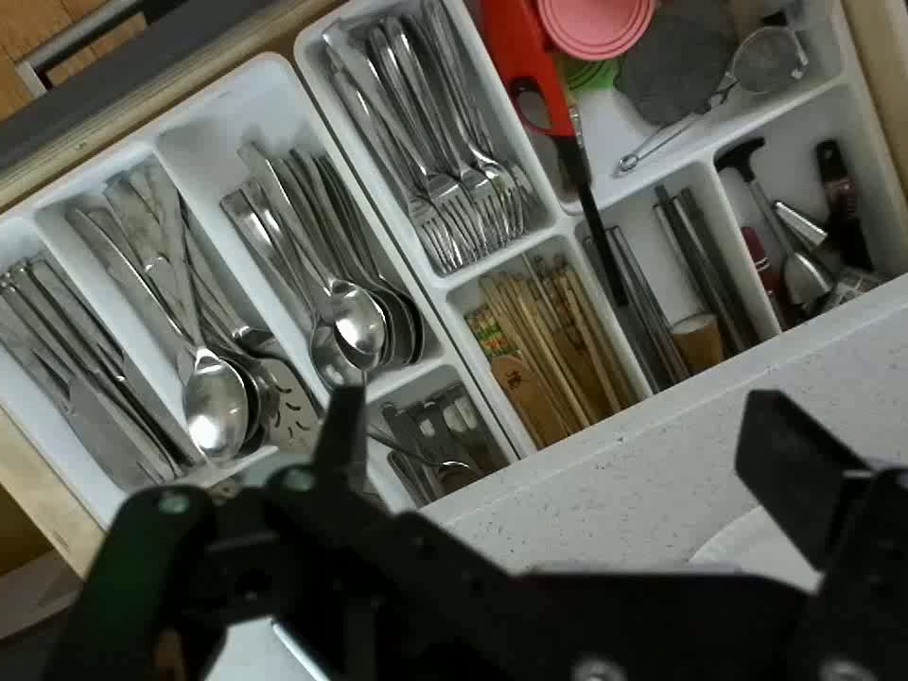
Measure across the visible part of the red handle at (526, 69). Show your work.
Physical size ≈ 4.0 cm
Edge pixels: (501, 80), (553, 58)
Apparent size = √((553 - 501)² + (80 - 58)²) = 56 px
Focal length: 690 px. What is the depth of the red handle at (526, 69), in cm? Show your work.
Depth = focal length · physical size / apparent size = 690 · 4.0 / 56 = 49.3 cm
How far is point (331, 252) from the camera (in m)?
0.587
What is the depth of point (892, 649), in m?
0.072
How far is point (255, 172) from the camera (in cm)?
57.1
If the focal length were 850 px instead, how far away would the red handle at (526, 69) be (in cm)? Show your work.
Depth = focal length · physical size / apparent size = 850 · 4.0 / 56 = 60.7 cm
